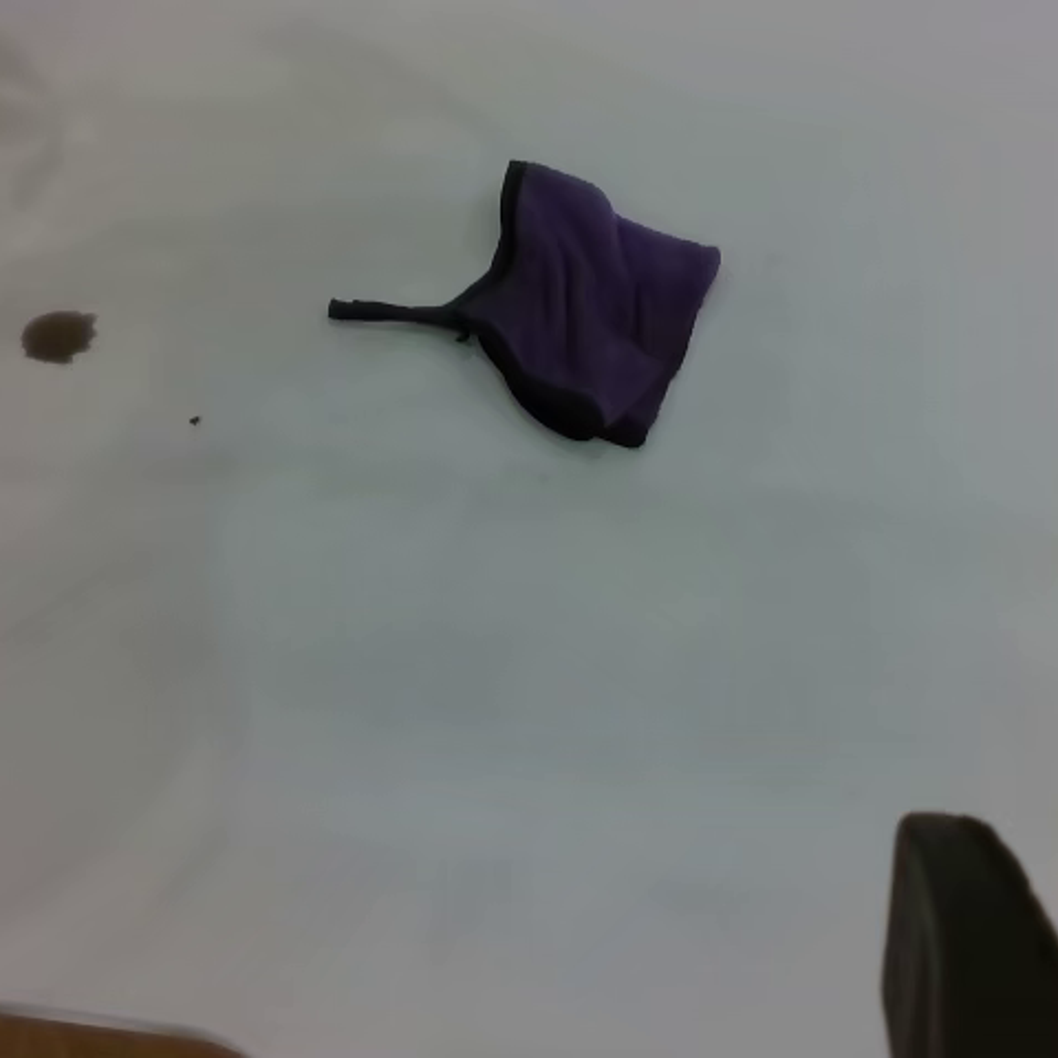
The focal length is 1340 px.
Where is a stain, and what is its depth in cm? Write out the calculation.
Pixel: (56, 336)
Edge pixels: (23, 338), (93, 338)
Size in pixels = 93 - 23 = 70 px
Real size ≈ 3.2 cm
Distance from the camera = focal length * real size / size in pixels = 1340 * 3.2 / 70 = 61.3 cm
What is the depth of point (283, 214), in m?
0.656
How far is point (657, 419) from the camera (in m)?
0.588
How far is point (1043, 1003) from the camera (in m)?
0.091
